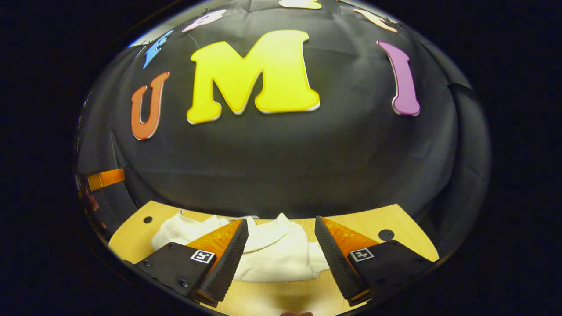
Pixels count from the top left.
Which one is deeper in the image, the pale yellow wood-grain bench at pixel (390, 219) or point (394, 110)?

The pale yellow wood-grain bench at pixel (390, 219).

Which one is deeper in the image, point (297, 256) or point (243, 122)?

Point (243, 122).

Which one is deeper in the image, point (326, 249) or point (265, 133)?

Point (265, 133).

